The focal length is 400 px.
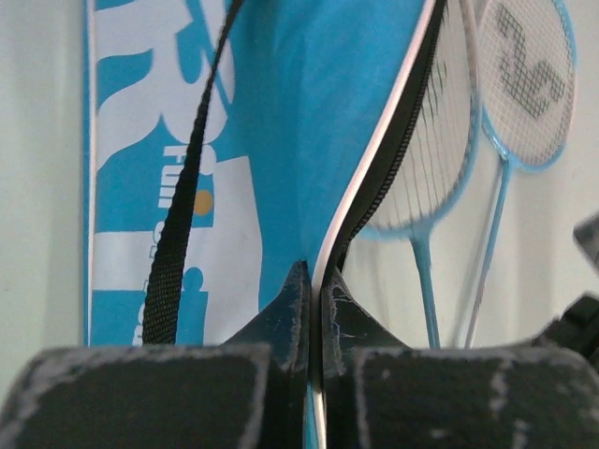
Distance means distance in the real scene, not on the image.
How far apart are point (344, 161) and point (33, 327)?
0.194 m

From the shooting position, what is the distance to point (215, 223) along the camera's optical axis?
0.265 metres

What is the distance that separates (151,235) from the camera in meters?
0.247

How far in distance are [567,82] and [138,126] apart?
1.696 feet

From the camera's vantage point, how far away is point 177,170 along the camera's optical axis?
25.4cm

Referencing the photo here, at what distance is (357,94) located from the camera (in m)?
0.133

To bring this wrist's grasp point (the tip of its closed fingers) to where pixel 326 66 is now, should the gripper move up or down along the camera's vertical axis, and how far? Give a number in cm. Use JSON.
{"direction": "up", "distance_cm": 7.6}

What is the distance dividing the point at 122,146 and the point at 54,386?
0.231 m

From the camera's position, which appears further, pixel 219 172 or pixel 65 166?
pixel 219 172

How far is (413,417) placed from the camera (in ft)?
0.100

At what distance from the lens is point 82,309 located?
23.0 centimetres

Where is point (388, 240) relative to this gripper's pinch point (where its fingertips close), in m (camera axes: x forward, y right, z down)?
(0.190, 0.069, -0.004)

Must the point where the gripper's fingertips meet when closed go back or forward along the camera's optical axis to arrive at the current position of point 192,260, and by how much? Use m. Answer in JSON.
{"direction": "forward", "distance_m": 0.110}

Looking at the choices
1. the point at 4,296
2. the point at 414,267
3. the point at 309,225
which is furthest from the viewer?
the point at 414,267

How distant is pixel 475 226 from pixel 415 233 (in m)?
0.087

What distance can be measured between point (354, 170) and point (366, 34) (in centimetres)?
5.3

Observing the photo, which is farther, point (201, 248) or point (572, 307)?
point (201, 248)

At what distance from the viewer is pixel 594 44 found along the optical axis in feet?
1.744

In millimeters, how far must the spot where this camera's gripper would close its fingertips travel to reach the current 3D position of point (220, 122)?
155

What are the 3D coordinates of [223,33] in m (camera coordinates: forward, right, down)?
(0.264, -0.049, -0.124)

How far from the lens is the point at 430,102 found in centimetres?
36.8

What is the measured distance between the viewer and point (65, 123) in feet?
0.748

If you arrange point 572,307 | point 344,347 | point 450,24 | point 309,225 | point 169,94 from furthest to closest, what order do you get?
point 450,24 → point 169,94 → point 572,307 → point 309,225 → point 344,347

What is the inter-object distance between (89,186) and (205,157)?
0.068 metres

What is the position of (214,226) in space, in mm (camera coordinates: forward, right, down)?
(264, -54, 2)

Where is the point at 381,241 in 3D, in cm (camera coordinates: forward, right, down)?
(33.5, 6.9, 1.5)

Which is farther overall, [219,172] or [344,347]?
[219,172]
